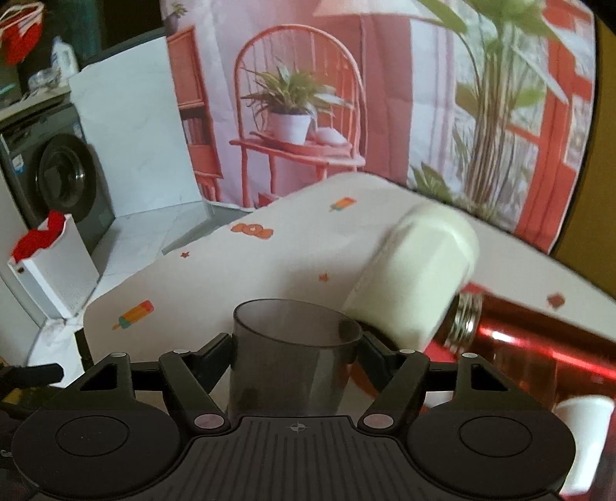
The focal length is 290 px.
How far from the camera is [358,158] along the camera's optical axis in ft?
2.159

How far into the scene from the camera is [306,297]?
0.286 m

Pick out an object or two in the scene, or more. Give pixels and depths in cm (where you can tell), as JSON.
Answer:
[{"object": "cream cup", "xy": [420, 278], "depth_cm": 19.5}, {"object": "white paper cup", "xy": [585, 436]}, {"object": "smoky grey translucent cup", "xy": [293, 358], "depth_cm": 10.9}, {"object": "red metal bottle", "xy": [539, 347], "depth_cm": 15.5}]

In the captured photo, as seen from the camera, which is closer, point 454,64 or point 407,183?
point 454,64

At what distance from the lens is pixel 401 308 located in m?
0.182

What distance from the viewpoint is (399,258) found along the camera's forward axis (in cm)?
21.0

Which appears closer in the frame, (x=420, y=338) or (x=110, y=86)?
(x=420, y=338)

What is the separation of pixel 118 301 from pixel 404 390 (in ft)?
1.096

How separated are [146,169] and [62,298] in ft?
2.806

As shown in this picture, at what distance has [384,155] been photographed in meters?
0.615

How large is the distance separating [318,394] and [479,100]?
58.2 cm

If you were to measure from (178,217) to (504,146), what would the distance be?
4.846 ft

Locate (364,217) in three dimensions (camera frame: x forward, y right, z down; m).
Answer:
(0.391, 0.092, -0.074)

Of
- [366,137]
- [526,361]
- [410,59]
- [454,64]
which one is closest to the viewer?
[526,361]

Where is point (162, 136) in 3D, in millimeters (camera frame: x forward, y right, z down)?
(1262, -707, -694)

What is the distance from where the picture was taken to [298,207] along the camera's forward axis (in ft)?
1.392

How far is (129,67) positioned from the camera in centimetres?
98.4

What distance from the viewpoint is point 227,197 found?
3.426 ft
